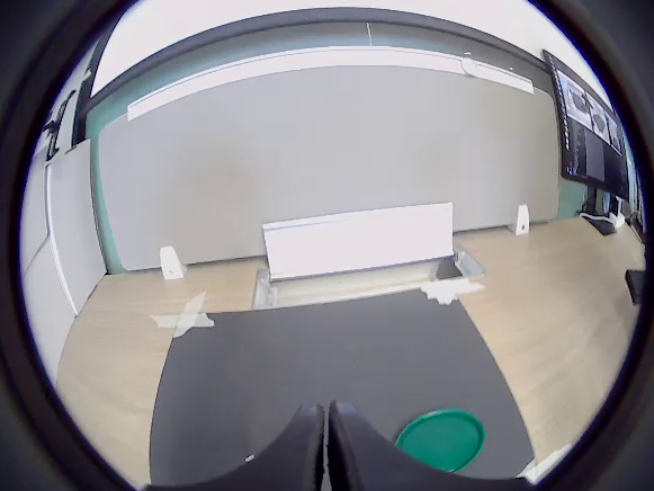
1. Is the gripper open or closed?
Closed
2. Between point column 288, row 160 and the lid at column 444, row 438, what's the distance? Roughly is fine. Use a full sentence.
The straight-line distance between point column 288, row 160 and the lid at column 444, row 438 is 41cm.
3. How far into the scene is point column 124, row 287, counting from the camera? Roughly is fine. Use a full sentence.
Along the camera's viewing axis, point column 124, row 287 is 49cm out.
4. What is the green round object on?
A dark mat
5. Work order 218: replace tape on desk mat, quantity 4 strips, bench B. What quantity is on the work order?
4 strips
6. Is point column 203, row 293 located more distant from the camera compared to the lid at column 444, row 438? Yes or no?
yes
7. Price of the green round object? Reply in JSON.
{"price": null, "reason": "can't tell from the photo"}
